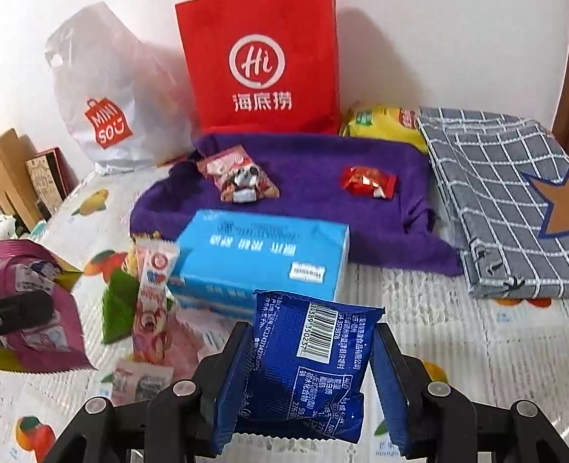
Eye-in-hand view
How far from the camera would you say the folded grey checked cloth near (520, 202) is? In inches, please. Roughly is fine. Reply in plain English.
The z-distance from the camera to the folded grey checked cloth near (520, 202) is 12 in.

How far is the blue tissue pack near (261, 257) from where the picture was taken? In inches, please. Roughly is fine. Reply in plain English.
The blue tissue pack near (261, 257) has a depth from the camera of 10 in.

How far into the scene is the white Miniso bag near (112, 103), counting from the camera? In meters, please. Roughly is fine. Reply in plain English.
The z-distance from the camera to the white Miniso bag near (112, 103) is 0.41 m.

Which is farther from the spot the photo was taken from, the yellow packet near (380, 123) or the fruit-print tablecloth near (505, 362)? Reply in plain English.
For the yellow packet near (380, 123) versus the fruit-print tablecloth near (505, 362), the deeper object is the yellow packet.

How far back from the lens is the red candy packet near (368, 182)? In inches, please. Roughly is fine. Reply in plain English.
Looking through the camera, the red candy packet near (368, 182) is about 14 in away.

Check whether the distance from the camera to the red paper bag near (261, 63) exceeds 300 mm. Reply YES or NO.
YES.

